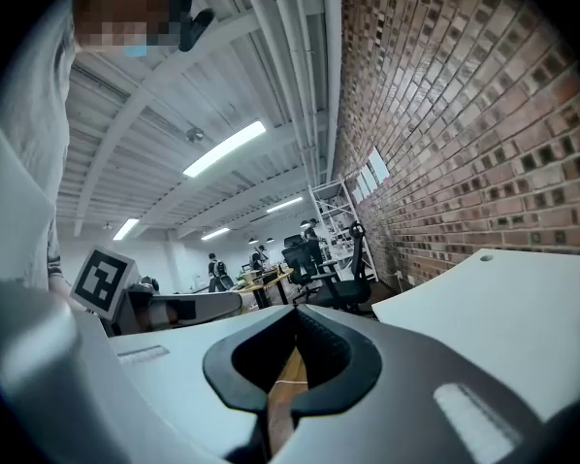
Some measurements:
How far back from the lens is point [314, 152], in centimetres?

approximately 254.2cm

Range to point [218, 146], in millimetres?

approximately 1442mm

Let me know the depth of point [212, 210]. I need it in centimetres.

approximately 387.1cm

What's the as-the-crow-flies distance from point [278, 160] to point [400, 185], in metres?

approximately 2.722m

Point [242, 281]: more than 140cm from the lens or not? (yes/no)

yes

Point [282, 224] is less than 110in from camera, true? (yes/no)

no

